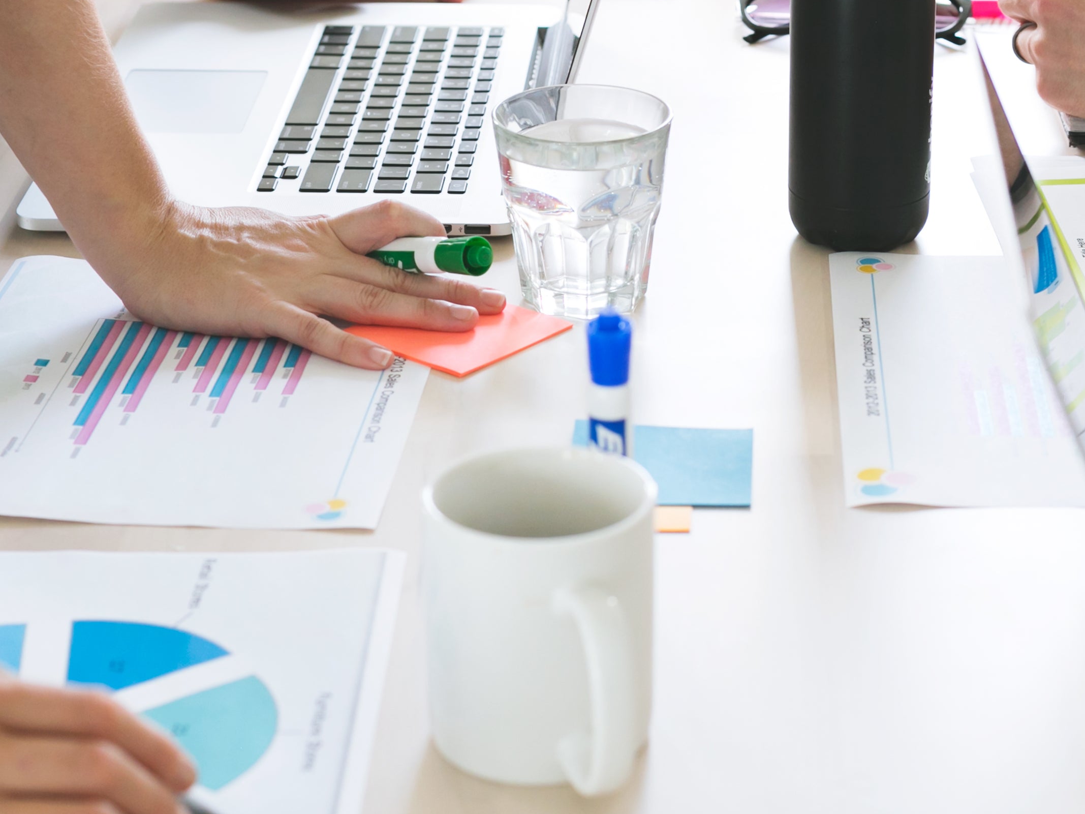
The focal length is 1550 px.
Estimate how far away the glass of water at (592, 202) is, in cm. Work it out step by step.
Edge pixels: (580, 84), (580, 318)
Physical size ≈ 13.1 cm
Size in the image = 318 - 84 = 234 px
Depth = focal length · physical size / size in the image = 1550 · 13.1 / 234 = 86.8 cm
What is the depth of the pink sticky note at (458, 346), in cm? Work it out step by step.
Edge pixels: (346, 331), (571, 325)
Physical size ≈ 12.2 cm
Size in the image = √((571 - 346)² + (331 - 325)²) = 225 px
Depth = focal length · physical size / size in the image = 1550 · 12.2 / 225 = 84.0 cm
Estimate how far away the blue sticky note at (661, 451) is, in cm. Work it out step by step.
Edge pixels: (572, 443), (752, 453)
Physical size ≈ 8.7 cm
Size in the image = √((752 - 572)² + (453 - 443)²) = 180 px
Depth = focal length · physical size / size in the image = 1550 · 8.7 / 180 = 74.9 cm
